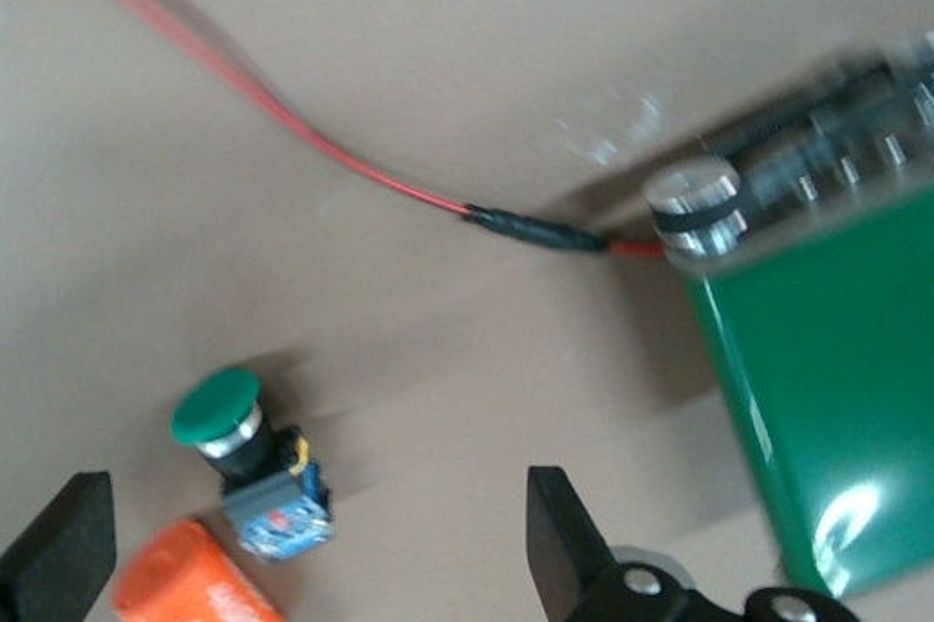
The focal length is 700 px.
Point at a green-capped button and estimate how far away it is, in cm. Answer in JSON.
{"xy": [221, 402], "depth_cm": 27.7}
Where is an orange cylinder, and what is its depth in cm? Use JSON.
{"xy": [179, 592], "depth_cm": 28.3}
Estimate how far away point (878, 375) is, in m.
0.232
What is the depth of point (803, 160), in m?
0.220
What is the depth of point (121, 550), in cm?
32.0
